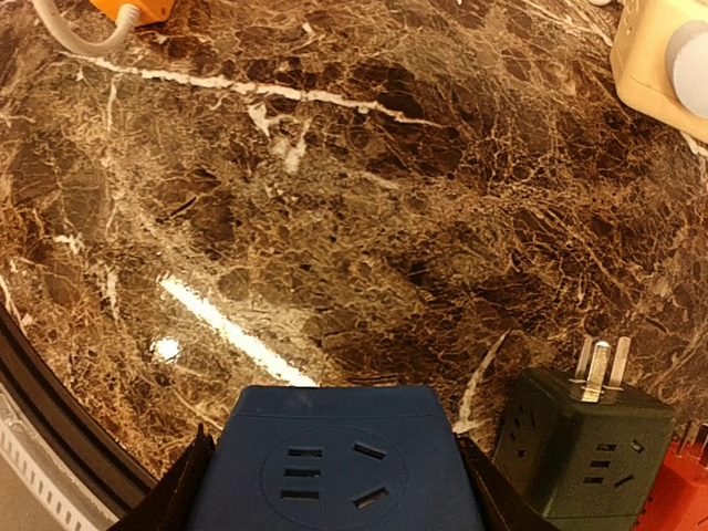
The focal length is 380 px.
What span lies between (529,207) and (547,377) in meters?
0.074

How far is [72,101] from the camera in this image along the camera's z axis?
0.195m

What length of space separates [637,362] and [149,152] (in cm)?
27.7

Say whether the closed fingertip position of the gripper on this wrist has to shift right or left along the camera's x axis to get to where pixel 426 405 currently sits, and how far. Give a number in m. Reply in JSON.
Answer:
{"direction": "right", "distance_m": 0.022}

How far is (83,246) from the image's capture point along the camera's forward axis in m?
0.188

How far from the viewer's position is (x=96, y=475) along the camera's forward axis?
7.32 inches

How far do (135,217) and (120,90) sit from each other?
0.281 feet

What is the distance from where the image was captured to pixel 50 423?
192 millimetres

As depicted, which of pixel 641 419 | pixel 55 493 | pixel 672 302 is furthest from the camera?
pixel 55 493

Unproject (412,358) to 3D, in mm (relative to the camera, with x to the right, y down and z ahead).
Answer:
(30, 41, 161)

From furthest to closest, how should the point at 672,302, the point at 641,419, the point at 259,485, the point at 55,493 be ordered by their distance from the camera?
the point at 55,493
the point at 672,302
the point at 641,419
the point at 259,485

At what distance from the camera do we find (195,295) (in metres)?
0.176

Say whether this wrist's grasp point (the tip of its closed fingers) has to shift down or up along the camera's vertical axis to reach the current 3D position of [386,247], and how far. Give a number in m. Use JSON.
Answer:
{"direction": "up", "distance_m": 0.060}

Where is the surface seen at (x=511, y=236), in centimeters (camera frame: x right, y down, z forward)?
(7.4, -1.3, 15.6)

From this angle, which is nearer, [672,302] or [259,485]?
[259,485]

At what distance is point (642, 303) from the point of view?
5.71 inches

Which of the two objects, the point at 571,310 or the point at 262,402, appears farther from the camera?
the point at 571,310

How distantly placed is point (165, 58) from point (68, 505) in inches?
12.35

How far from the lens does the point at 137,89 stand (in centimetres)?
18.6

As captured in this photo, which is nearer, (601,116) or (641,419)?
(641,419)

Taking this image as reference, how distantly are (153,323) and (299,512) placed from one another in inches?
5.92

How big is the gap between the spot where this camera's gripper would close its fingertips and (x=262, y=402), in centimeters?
2.7

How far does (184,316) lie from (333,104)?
0.126 m

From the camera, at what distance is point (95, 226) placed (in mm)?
187

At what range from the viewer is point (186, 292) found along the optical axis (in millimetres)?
177

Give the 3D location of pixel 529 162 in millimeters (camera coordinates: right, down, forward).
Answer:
(85, -48, 155)

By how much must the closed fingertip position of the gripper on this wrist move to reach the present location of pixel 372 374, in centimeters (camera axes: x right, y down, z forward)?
(1.2, -0.4, 7.0)
